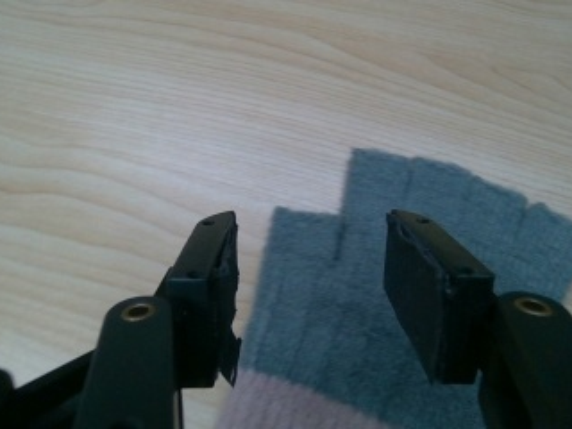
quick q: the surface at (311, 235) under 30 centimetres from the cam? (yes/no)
Yes.

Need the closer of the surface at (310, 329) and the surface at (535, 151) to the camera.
The surface at (310, 329).

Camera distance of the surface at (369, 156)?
17.3 centimetres.

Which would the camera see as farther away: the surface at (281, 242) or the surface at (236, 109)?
The surface at (236, 109).

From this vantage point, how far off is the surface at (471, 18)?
20.0 centimetres.

